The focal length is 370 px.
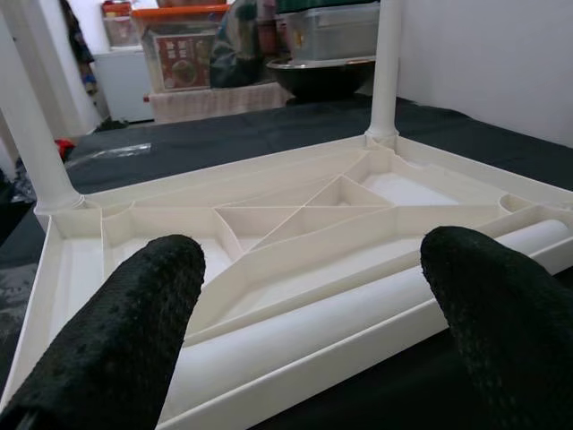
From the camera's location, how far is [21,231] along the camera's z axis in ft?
1.411

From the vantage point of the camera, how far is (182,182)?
0.464 metres

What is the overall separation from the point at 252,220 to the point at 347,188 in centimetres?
13.0

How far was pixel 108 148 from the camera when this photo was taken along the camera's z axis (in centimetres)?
69.7

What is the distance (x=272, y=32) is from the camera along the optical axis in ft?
4.109

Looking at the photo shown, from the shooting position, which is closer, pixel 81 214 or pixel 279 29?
pixel 81 214

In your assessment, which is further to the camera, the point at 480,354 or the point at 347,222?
the point at 347,222

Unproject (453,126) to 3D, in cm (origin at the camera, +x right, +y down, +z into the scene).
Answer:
(31.4, -16.8, 69.9)

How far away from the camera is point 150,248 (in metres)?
0.086

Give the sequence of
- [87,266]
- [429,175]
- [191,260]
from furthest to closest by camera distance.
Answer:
[429,175] → [87,266] → [191,260]

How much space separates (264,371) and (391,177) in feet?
1.172

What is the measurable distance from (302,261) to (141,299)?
0.258 m

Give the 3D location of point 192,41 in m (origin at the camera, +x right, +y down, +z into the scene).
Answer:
(-0.315, -0.556, 1.171)

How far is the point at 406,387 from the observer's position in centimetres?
22.5

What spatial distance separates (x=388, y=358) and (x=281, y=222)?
0.563ft

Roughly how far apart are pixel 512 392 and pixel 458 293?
22 millimetres

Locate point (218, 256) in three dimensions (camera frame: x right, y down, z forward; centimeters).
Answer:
(-6.6, 4.0, 34.3)

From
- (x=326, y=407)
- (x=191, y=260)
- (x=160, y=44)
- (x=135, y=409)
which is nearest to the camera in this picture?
(x=135, y=409)

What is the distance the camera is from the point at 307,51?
1003mm

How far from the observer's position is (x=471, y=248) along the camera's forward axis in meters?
0.083

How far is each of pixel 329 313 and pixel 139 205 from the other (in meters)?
0.298

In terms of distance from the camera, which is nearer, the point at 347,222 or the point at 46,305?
the point at 46,305

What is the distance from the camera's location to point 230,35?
3.919 ft
